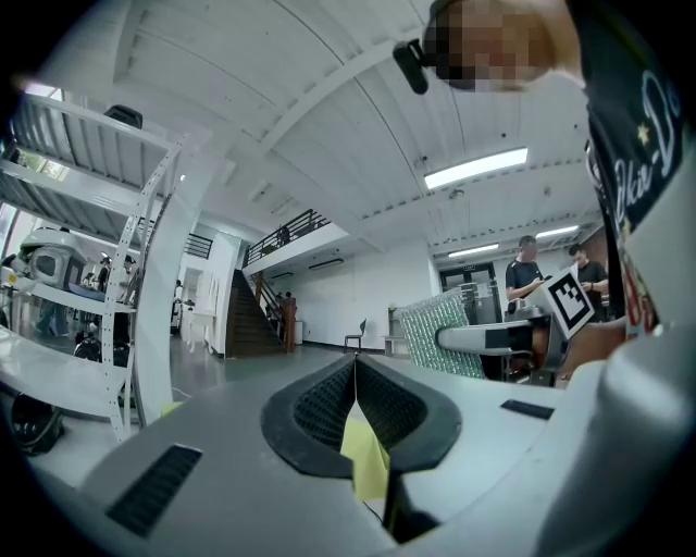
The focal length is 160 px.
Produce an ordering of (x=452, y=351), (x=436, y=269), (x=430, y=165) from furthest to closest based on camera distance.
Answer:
(x=436, y=269)
(x=430, y=165)
(x=452, y=351)

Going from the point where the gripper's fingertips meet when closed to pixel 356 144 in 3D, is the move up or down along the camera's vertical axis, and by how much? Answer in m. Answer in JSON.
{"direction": "up", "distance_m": 1.527}

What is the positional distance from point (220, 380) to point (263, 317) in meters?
2.692

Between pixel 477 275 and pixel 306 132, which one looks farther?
pixel 477 275

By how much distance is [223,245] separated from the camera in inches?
130.21

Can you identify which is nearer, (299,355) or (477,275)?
(299,355)

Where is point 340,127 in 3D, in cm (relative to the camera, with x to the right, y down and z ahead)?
(-10.7, -152.5, 134.5)

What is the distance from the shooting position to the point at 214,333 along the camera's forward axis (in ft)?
8.124

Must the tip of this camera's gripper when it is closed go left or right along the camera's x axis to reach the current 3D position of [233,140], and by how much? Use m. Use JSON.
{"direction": "left", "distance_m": 1.172}

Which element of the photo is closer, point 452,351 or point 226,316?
point 452,351

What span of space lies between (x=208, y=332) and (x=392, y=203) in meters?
4.316

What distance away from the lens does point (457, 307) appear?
16.9cm

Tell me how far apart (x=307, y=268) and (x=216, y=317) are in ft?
9.646

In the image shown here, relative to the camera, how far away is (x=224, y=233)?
5603mm

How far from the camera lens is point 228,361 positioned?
2114 millimetres

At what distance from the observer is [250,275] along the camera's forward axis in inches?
206.87

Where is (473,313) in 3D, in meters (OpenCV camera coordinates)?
(4.007, 1.230, 4.615)

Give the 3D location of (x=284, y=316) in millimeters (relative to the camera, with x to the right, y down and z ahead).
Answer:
(-1586, 939, 3682)

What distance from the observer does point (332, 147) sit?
1576mm

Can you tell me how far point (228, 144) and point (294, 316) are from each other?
3362mm

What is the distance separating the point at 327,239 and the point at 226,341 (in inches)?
107.47

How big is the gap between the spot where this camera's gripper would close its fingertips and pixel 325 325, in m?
4.471

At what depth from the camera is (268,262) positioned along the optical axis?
459.4 centimetres

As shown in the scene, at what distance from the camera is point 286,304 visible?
372.1 centimetres

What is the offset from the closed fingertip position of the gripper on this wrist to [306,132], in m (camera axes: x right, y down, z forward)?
(-0.483, -1.570, 1.257)

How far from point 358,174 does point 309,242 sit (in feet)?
6.817

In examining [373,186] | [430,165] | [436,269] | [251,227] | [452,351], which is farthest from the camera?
[251,227]
